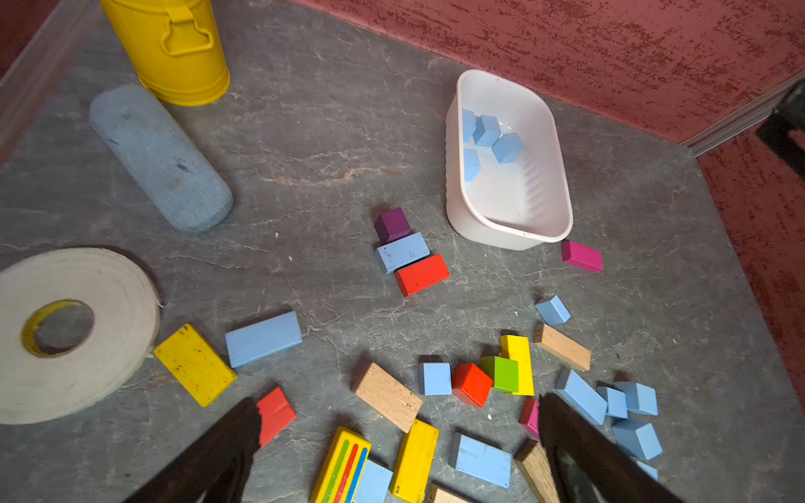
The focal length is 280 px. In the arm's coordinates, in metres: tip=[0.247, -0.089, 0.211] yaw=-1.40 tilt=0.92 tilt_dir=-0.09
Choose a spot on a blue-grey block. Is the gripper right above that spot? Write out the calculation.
Blue-grey block: pixel (574, 390)
Going straight down, the gripper lands at: (332, 391)
Offset right in the image ~ 0.284 m
Offset up in the image ~ -0.003 m
Image right, in the arm's axes = (cos(yaw), sin(yaw)) = (cos(-1.40), sin(-1.40)) = (0.170, -0.985)
Image up, in the arm's axes = (-sin(yaw), cos(yaw)) = (0.985, 0.170)
Move = offset right * image right + offset up * image up = 0.284 * (0.170, -0.985) + (-0.003) * (0.985, 0.170) = (0.045, -0.280) m
Target = tip + move = (0.247, -0.089) + (0.045, -0.280) = (0.292, -0.369) m
Length of the move = sqrt(0.045**2 + (-0.280)**2) = 0.284 m
Lined up (within 0.02 m)? 0.284 >= 0.02, so no
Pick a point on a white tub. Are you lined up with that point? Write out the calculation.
White tub: pixel (510, 210)
Going straight down, the gripper lands at: (332, 391)
Offset right in the image ~ 0.241 m
Offset up in the image ~ 0.227 m
Image right, in the arm's axes = (cos(yaw), sin(yaw)) = (cos(-1.40), sin(-1.40)) = (0.170, -0.985)
Image up, in the arm's axes = (-sin(yaw), cos(yaw)) = (0.985, 0.170)
Move = offset right * image right + offset up * image up = 0.241 * (0.170, -0.985) + 0.227 * (0.985, 0.170) = (0.265, -0.199) m
Target = tip + move = (0.247, -0.089) + (0.265, -0.199) = (0.512, -0.288) m
Length of the move = sqrt(0.265**2 + (-0.199)**2) = 0.331 m
Lined up (within 0.02 m)? 0.331 >= 0.02, so no
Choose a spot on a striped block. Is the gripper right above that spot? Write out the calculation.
Striped block: pixel (339, 477)
Going straight down, the gripper lands at: (332, 391)
Offset right in the image ~ 0.007 m
Offset up in the image ~ -0.058 m
Image right, in the arm's axes = (cos(yaw), sin(yaw)) = (cos(-1.40), sin(-1.40)) = (0.170, -0.985)
Image up, in the arm's axes = (-sin(yaw), cos(yaw)) = (0.985, 0.170)
Move = offset right * image right + offset up * image up = 0.007 * (0.170, -0.985) + (-0.058) * (0.985, 0.170) = (-0.056, -0.017) m
Target = tip + move = (0.247, -0.089) + (-0.056, -0.017) = (0.191, -0.106) m
Length of the move = sqrt((-0.056)**2 + (-0.017)**2) = 0.059 m
Lined up (within 0.02 m)? 0.059 >= 0.02, so no
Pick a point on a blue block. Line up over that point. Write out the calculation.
Blue block: pixel (261, 339)
Going straight down, the gripper lands at: (332, 391)
Offset right in the image ~ -0.069 m
Offset up in the image ~ 0.041 m
Image right, in the arm's axes = (cos(yaw), sin(yaw)) = (cos(-1.40), sin(-1.40)) = (0.170, -0.985)
Image up, in the arm's axes = (-sin(yaw), cos(yaw)) = (0.985, 0.170)
Move = offset right * image right + offset up * image up = -0.069 * (0.170, -0.985) + 0.041 * (0.985, 0.170) = (0.029, 0.075) m
Target = tip + move = (0.247, -0.089) + (0.029, 0.075) = (0.276, -0.014) m
Length of the move = sqrt(0.029**2 + 0.075**2) = 0.080 m
Lined up to begin with (within 0.02 m)? 0.080 >= 0.02, so no
